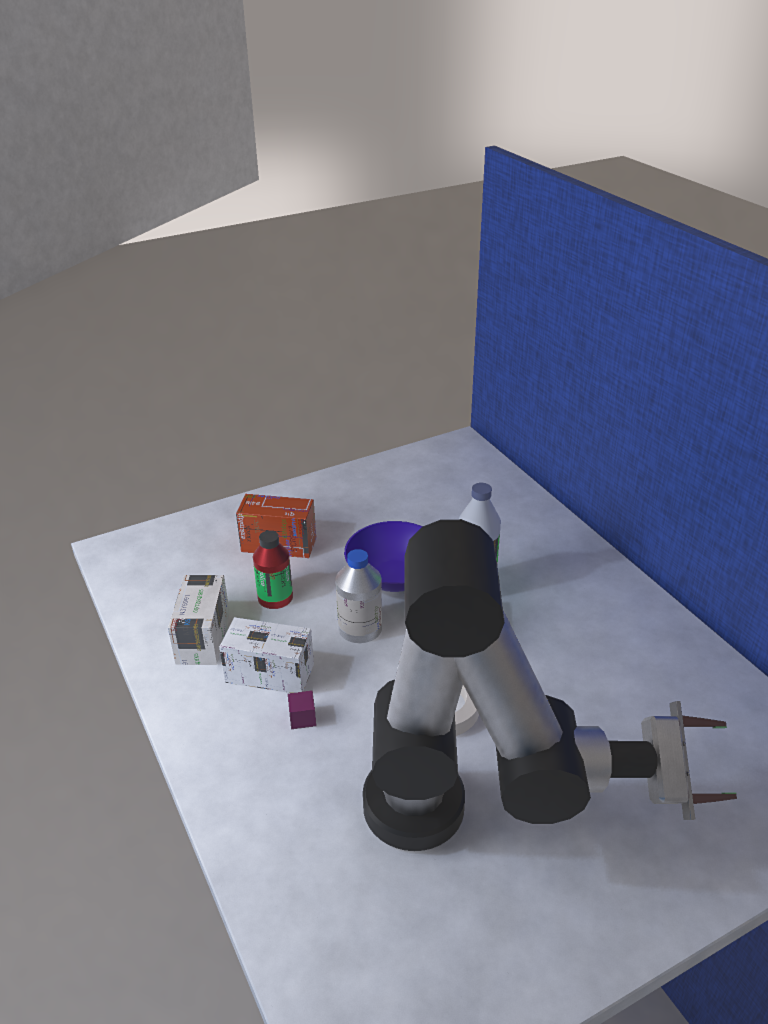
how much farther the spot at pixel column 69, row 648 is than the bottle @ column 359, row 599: 1.4 meters
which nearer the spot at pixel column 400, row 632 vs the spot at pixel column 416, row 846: the spot at pixel column 416, row 846
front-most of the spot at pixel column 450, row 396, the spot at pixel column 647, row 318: the spot at pixel column 647, row 318
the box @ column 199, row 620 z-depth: 1.3 meters
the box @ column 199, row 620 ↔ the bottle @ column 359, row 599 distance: 0.2 meters
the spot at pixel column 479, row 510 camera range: 1.4 meters
